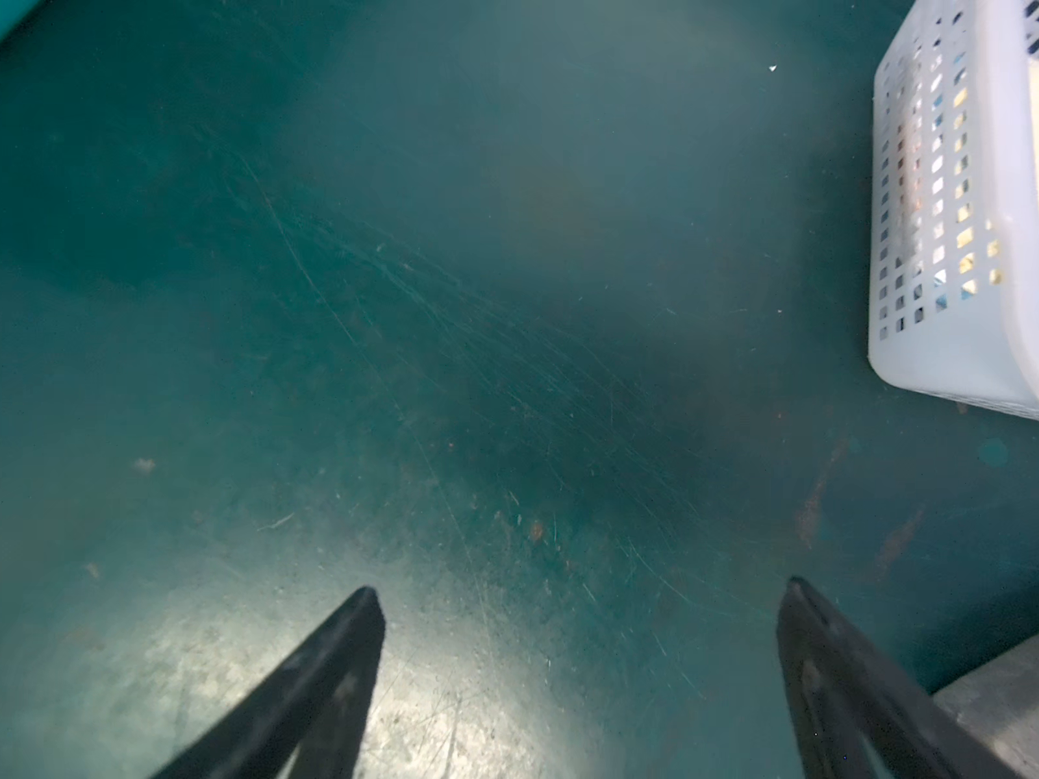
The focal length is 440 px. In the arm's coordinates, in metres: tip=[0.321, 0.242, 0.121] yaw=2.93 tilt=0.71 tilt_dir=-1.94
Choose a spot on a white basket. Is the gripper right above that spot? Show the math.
White basket: pixel (963, 333)
Spot straight below the gripper: (528, 536)
Gap right in the image ≈ 0.168 m
Gap up in the image ≈ 0.076 m
Image right, in the arm's axes = (cos(yaw), sin(yaw)) = (cos(2.93), sin(2.93)) = (-0.978, 0.210)
Image up, in the arm's axes = (-sin(yaw), cos(yaw)) = (-0.210, -0.978)
Move = gap right × image right + gap up × image up = 0.168 × (-0.978, 0.210) + 0.076 × (-0.210, -0.978) = (-0.180, -0.039) m
Target = tip + move = (0.321, 0.242) + (-0.180, -0.039) = (0.141, 0.203) m
Distance to move = √((-0.180)² + (-0.039)²) = 0.184 m
Lined up (within 0.02 m)? 0.184 ≥ 0.02, so no
